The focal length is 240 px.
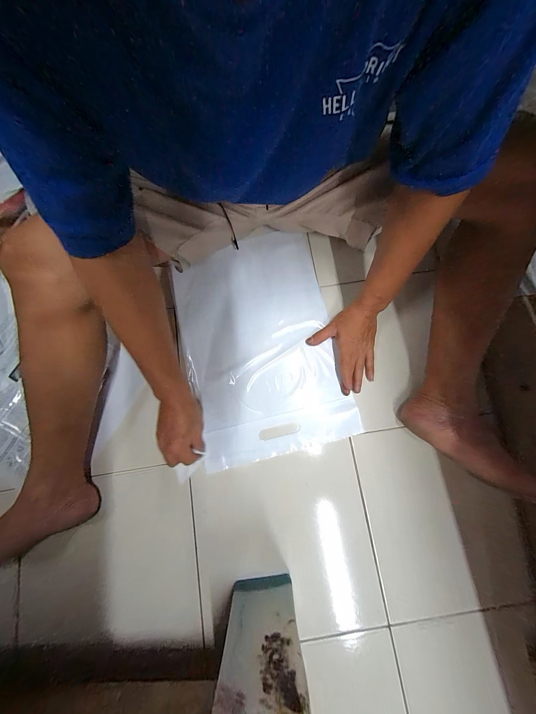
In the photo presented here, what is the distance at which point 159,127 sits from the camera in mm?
273

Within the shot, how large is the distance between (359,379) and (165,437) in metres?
0.35

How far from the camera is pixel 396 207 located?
1.060ft

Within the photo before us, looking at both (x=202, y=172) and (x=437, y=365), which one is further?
(x=437, y=365)

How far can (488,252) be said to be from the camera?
374 mm

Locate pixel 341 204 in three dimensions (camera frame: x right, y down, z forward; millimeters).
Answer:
(124, -258, 409)

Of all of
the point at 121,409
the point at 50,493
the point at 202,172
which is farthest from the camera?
the point at 121,409

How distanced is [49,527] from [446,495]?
66.5cm

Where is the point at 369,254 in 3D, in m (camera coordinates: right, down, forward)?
(0.213, -0.215, 0.508)

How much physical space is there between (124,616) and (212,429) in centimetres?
32.2

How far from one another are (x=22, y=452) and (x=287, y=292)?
1.980 ft

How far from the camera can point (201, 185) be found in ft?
1.06

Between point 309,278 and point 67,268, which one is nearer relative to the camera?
point 67,268

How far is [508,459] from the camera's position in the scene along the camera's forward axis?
39.2cm

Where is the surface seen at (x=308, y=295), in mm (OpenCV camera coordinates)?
(84, -127, 502)

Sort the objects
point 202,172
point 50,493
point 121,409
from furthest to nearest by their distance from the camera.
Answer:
point 121,409 > point 50,493 > point 202,172

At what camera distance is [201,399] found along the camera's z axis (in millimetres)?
459

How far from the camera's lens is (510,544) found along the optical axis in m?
0.41

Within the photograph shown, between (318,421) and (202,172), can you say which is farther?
(318,421)

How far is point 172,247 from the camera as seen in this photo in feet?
1.31

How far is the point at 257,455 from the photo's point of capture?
0.45m

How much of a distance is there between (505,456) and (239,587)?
1.580ft

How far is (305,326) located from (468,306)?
0.884 feet
